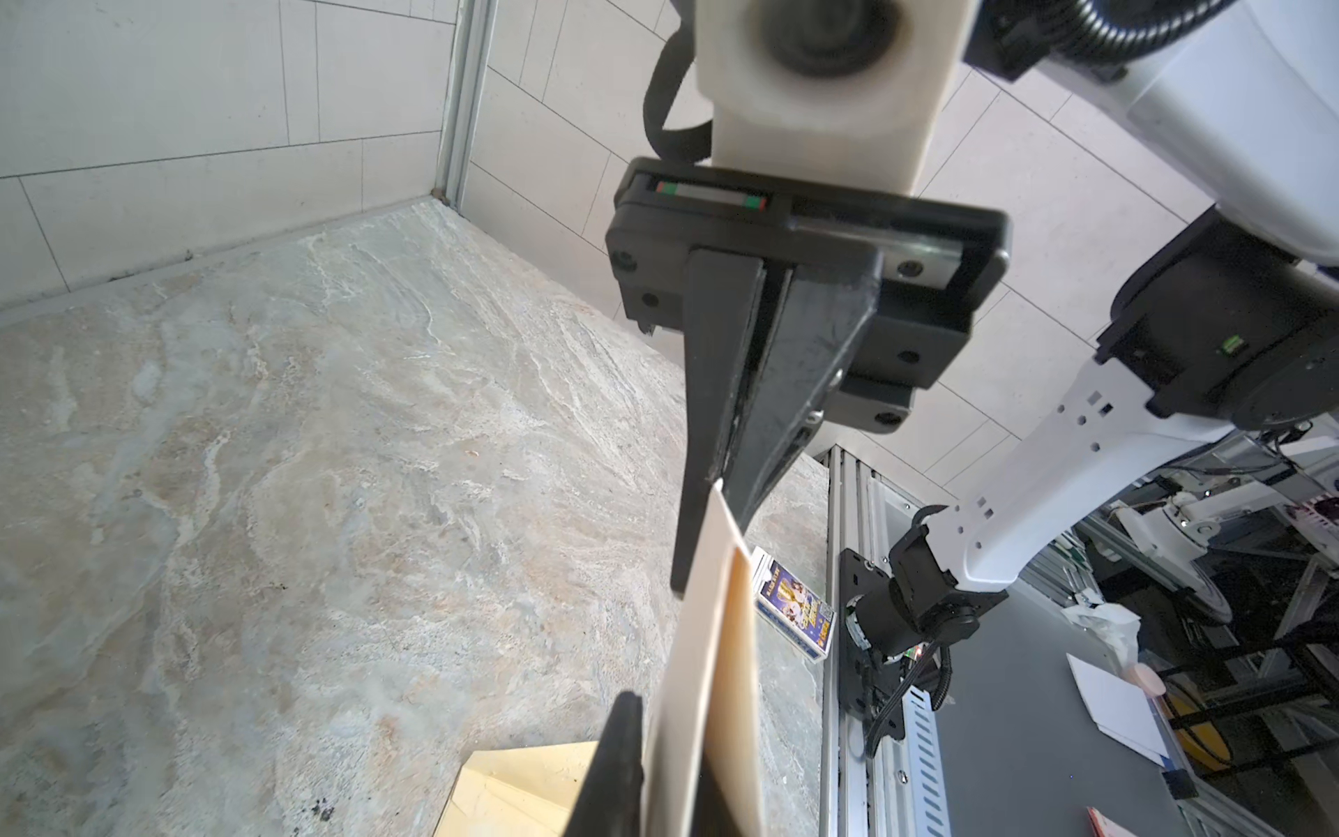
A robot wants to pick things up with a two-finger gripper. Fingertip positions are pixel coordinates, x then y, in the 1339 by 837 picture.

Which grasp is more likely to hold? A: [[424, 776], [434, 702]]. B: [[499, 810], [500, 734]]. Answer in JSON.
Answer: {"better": "B", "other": "misses"}

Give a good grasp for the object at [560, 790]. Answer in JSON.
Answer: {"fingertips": [[527, 728], [530, 820]]}

